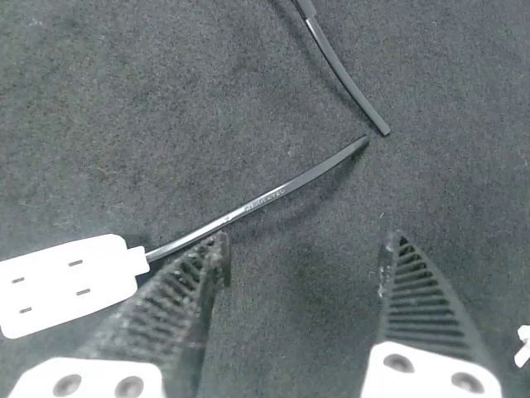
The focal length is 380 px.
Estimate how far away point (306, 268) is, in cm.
17.9
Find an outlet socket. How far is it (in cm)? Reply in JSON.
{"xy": [66, 285], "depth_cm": 14.6}
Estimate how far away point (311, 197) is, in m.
0.186
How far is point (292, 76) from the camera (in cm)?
19.6
